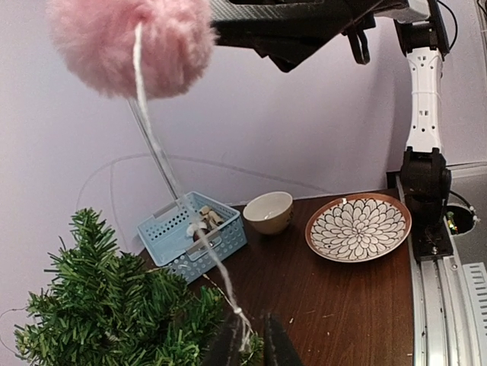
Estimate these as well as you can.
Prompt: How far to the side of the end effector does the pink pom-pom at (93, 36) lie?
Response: 41 mm to the left

